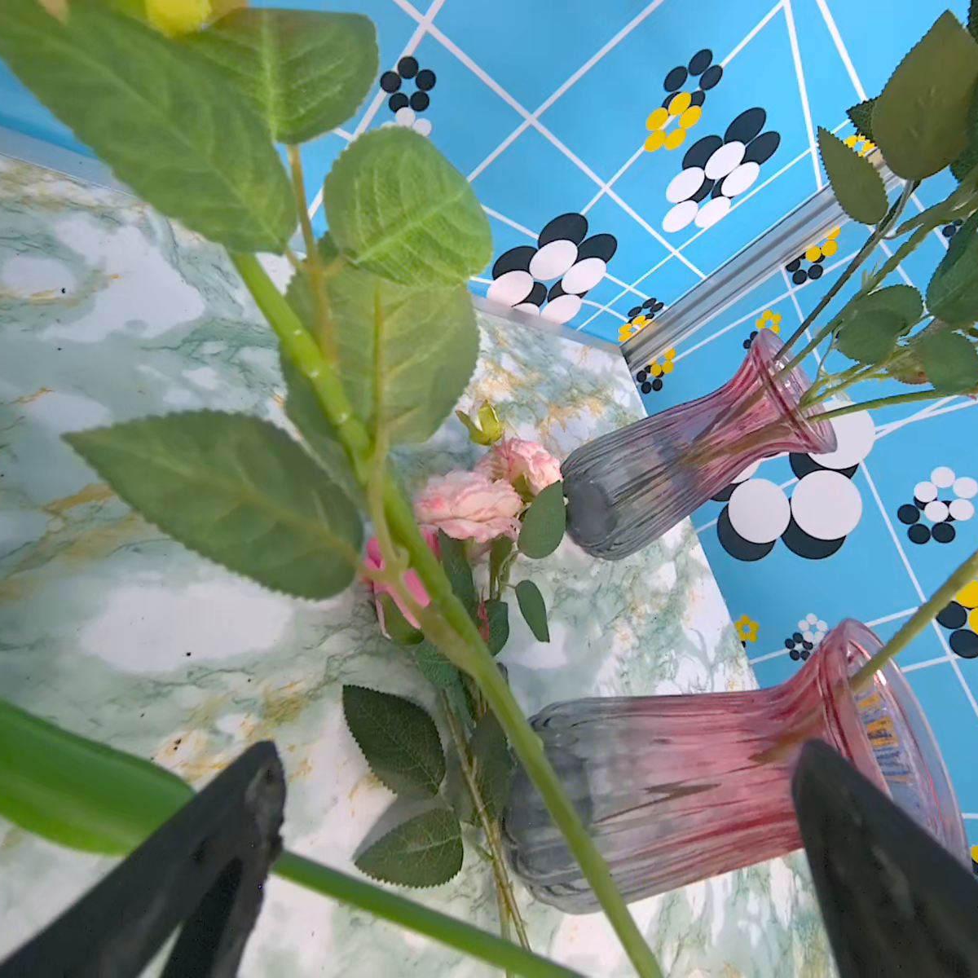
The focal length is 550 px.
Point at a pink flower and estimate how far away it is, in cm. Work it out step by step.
Location: (466, 504)
Edges: (463, 539), (473, 472)
Span in pixels = sqrt((473 - 463)^2 + (539 - 472)^2) = 68 px
Real span ≈ 4.1 cm
Depth = focal length * real span / span in pixels = 550 * 4.1 / 68 = 33.2 cm
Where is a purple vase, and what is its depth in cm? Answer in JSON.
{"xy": [645, 473], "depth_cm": 45.4}
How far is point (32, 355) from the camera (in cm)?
26.0
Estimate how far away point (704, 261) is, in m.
0.710
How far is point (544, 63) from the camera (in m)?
0.408
